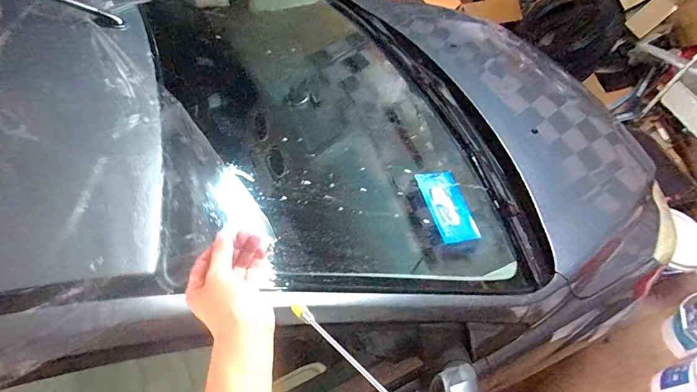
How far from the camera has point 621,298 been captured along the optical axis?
138.0 cm

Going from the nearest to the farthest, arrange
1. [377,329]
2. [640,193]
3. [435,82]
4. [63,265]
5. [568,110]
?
[63,265], [377,329], [435,82], [640,193], [568,110]

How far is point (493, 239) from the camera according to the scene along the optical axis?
3.501 feet

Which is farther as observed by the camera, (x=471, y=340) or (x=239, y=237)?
(x=471, y=340)

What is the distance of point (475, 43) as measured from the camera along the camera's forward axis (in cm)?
241.5

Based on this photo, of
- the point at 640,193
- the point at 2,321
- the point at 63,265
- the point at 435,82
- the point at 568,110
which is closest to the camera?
the point at 2,321

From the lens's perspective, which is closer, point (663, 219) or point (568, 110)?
point (663, 219)

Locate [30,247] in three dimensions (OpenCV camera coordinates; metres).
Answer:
(-0.399, 0.065, 0.510)

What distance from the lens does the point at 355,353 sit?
0.976 meters

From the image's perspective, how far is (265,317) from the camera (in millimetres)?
413

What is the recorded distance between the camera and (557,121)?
2.170m

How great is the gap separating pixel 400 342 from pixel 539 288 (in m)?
0.419

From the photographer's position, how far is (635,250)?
184.4cm

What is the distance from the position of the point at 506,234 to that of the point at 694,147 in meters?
1.856

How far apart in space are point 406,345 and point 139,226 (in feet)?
2.049

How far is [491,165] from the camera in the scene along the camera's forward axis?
1.299m

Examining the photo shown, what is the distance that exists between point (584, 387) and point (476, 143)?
1.261m

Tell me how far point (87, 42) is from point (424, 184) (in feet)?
2.625

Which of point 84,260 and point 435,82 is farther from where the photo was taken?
point 435,82

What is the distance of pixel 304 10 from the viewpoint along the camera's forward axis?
5.789 ft

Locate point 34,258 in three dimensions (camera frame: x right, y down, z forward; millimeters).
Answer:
(-390, 77, 506)

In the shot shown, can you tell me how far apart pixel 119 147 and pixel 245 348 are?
417 millimetres

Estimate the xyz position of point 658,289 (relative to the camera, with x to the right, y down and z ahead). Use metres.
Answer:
(1.590, 0.478, 2.090)
